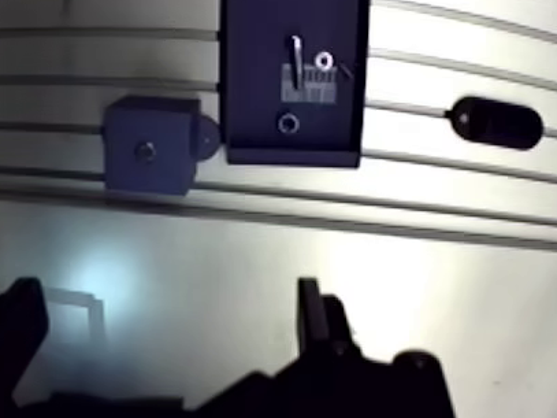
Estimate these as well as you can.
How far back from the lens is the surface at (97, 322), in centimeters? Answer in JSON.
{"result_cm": 56.9}
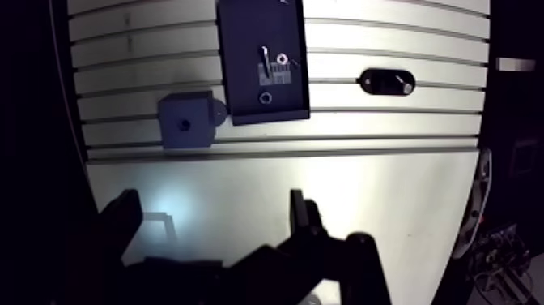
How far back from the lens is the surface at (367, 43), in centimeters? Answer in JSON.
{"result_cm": 47.3}
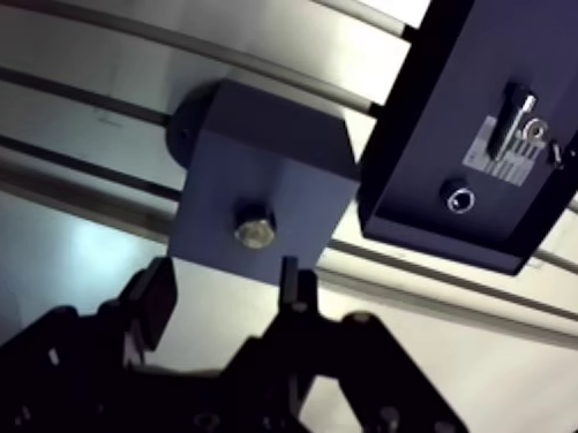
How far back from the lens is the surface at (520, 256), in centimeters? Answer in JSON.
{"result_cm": 27.8}
